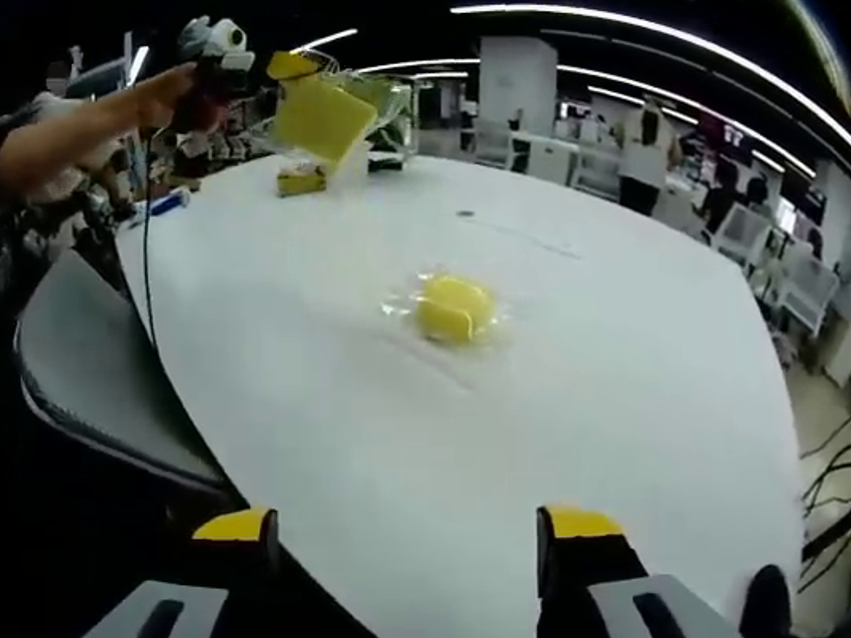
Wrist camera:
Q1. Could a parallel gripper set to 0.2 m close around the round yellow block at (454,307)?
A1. yes

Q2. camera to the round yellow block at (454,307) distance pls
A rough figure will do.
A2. Roughly 12 in.

